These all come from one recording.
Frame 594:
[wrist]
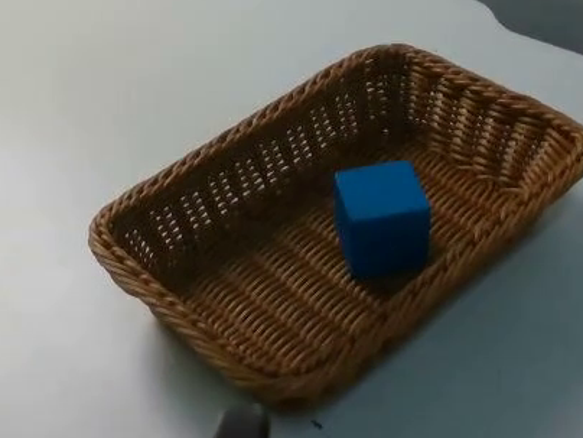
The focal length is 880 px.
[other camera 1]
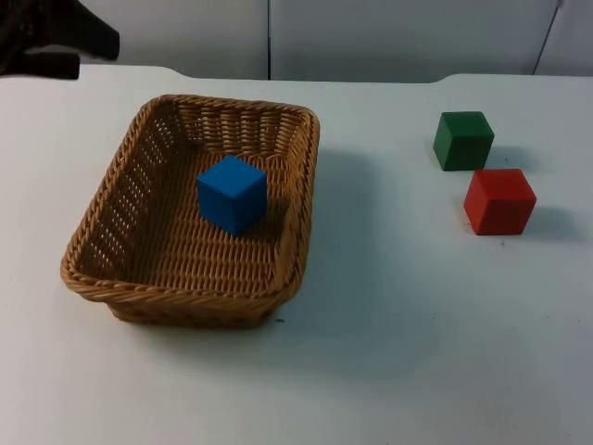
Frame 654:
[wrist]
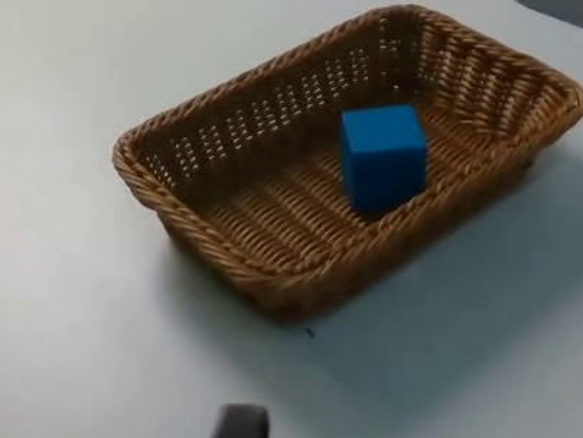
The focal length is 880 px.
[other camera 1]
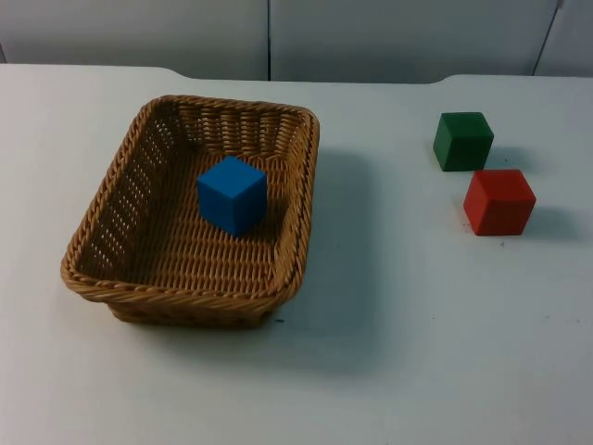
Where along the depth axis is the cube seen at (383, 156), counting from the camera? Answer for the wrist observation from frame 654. Approximately 58.0 cm.
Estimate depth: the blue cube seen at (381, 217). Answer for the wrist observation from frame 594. Approximately 53.1 cm.
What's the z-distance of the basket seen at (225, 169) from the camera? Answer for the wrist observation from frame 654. Approximately 63.9 cm.
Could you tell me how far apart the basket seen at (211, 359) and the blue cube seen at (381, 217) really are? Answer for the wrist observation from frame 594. Approximately 14.3 cm.
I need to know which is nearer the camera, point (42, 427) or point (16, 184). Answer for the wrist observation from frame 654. Point (42, 427).
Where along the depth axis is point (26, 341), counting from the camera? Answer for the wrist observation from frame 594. Approximately 55.1 cm.
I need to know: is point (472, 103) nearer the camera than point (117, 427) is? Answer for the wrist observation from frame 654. No.
